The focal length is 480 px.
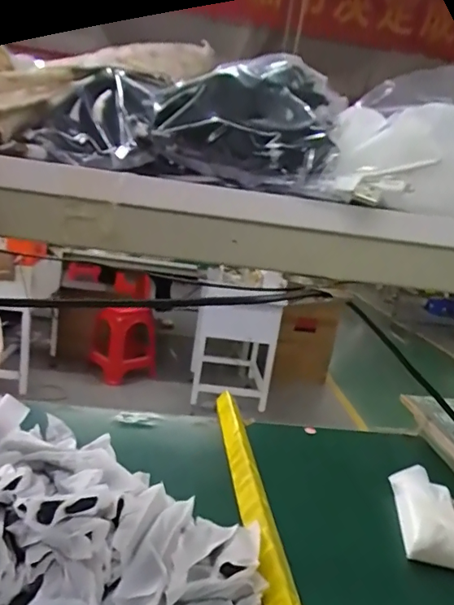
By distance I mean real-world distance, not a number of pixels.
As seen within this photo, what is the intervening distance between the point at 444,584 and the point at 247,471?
32.6cm

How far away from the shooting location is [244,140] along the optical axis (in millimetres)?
286

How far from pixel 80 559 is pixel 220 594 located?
16.5 cm

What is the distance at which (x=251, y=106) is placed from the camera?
0.988ft

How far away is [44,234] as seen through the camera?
0.970 ft

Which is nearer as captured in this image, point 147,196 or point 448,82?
point 147,196

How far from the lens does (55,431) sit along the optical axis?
33.34 inches

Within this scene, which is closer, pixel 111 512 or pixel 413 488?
pixel 111 512

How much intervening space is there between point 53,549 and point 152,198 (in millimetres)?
461

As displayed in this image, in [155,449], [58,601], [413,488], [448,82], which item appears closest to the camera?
[448,82]

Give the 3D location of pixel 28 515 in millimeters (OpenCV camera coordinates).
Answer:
(-237, 254, 570)

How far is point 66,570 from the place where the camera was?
1.745 feet

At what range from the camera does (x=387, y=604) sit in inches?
27.27

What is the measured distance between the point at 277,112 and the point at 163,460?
83.5cm

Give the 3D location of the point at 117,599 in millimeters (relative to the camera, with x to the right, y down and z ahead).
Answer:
(-114, 311, 499)

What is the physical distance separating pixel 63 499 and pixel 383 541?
524mm

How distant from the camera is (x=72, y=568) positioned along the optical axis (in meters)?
0.531

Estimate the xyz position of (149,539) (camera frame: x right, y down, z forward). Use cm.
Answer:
(-9.2, 28.1, 56.5)

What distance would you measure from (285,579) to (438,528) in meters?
0.244

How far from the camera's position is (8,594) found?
53.4cm

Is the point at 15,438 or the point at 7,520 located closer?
the point at 7,520

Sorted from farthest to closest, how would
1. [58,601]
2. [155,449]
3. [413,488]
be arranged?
[155,449]
[413,488]
[58,601]

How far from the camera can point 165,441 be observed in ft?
3.266
